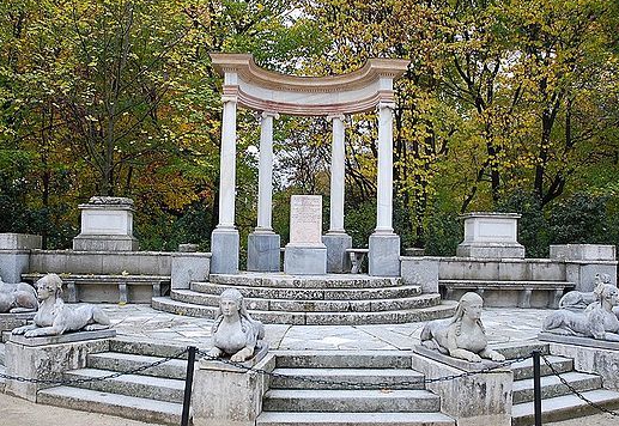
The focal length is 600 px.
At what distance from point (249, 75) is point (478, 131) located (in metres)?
8.29

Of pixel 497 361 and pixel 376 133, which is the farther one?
pixel 376 133

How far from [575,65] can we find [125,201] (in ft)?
45.2

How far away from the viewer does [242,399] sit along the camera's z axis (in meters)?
6.00

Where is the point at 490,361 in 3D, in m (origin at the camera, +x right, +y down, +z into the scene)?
(1.92, 1.58, 6.36)

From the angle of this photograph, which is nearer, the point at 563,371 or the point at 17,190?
the point at 563,371

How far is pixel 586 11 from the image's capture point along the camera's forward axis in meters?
18.2

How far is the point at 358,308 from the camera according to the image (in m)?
10.2

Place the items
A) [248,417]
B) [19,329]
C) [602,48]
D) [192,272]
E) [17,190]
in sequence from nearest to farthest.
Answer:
[248,417] → [19,329] → [192,272] → [17,190] → [602,48]

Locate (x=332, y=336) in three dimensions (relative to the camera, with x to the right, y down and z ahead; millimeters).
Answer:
(326, 1779, 8586)

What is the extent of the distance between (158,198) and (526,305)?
488 inches

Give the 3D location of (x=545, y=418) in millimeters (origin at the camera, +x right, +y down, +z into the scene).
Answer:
(2593, 2257, 6592)

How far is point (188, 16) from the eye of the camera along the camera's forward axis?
18.4m

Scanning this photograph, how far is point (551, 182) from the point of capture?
2034cm

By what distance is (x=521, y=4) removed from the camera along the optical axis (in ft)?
60.3

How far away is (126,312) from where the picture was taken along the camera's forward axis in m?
10.9

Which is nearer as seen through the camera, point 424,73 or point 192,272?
point 192,272

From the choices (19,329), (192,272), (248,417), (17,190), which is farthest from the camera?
(17,190)

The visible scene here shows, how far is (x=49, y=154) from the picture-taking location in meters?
18.5

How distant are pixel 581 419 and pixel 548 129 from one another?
14.0 metres

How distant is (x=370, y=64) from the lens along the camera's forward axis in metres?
13.0

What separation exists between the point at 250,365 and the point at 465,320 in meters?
2.42

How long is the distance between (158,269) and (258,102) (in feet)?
15.1
